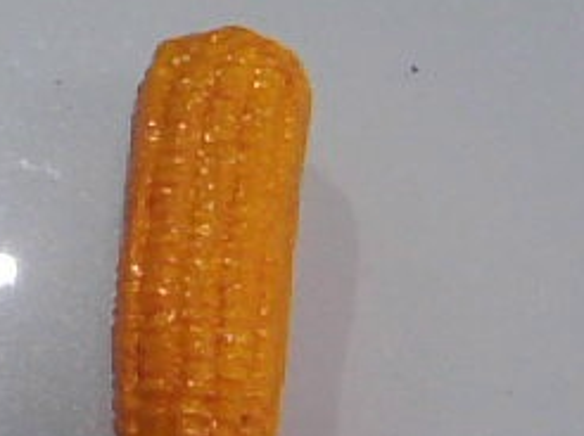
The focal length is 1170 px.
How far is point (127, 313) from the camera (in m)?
0.268
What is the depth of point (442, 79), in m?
0.342
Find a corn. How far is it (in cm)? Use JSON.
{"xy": [224, 95], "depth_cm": 28.8}
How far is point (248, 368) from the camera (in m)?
0.261
